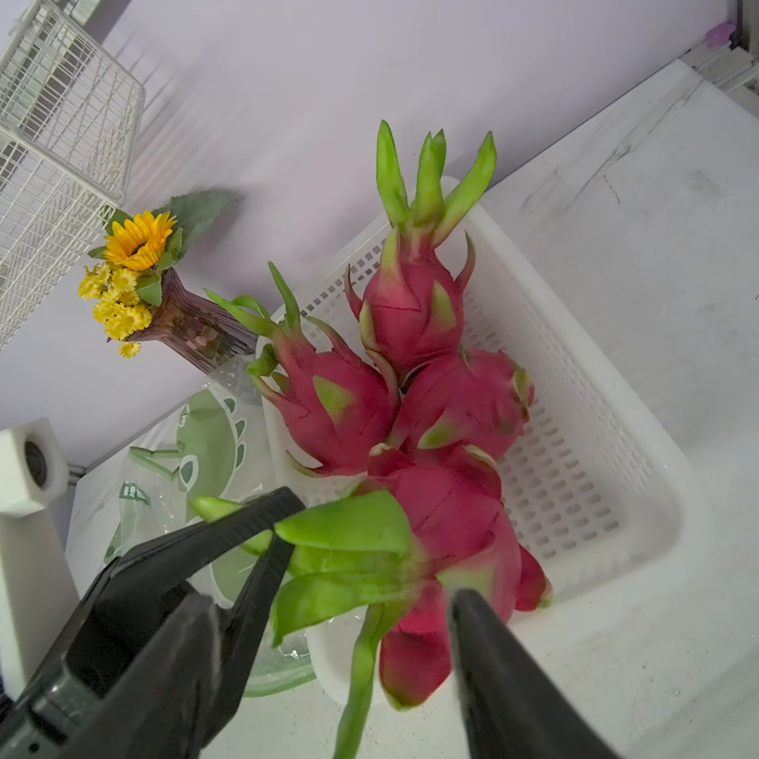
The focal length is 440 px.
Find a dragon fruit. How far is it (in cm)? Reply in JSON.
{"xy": [471, 394], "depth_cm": 32.4}
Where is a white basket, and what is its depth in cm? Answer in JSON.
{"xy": [600, 487], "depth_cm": 32.6}
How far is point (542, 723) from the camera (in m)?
0.060
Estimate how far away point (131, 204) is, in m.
0.481
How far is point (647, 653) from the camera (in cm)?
28.4
